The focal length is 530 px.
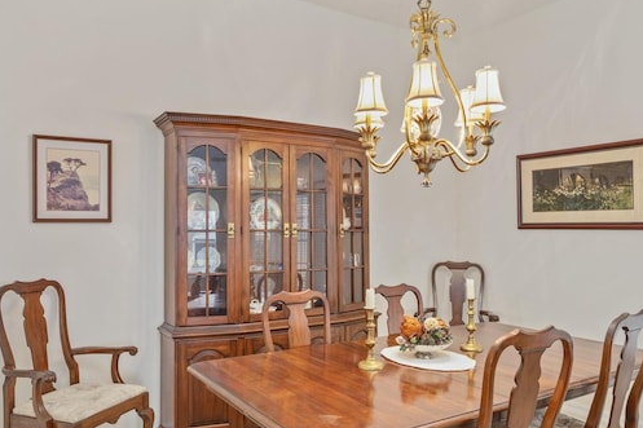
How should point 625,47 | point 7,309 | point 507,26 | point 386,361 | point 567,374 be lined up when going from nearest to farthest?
1. point 567,374
2. point 386,361
3. point 7,309
4. point 625,47
5. point 507,26

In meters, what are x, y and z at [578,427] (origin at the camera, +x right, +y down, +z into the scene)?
(1.13, 0.94, 2.28)

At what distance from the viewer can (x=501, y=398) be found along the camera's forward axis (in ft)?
6.20

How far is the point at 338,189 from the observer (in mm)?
3810

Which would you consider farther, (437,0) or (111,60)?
(437,0)

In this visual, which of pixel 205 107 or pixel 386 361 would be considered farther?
pixel 205 107

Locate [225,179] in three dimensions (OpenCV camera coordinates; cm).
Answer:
(-61, -22, 338)

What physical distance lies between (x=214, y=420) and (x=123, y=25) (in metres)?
2.58

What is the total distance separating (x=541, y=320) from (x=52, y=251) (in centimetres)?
358

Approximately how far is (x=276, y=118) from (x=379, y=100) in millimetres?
1776

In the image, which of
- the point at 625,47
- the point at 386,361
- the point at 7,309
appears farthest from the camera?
the point at 625,47

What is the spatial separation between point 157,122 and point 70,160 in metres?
0.57

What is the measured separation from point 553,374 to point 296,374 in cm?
108

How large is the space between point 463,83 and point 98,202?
3.36 m

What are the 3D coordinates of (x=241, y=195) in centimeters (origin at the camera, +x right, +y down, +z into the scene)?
(-51, -11, 340)

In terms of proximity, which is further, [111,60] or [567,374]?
[111,60]

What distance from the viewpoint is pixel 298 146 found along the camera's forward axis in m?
3.63

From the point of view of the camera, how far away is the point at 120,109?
345 centimetres

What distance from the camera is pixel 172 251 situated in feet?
10.9

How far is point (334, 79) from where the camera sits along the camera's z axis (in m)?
4.39

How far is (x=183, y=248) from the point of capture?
326cm

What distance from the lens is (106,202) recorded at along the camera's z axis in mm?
3379

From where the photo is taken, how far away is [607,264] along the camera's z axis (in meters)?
3.79
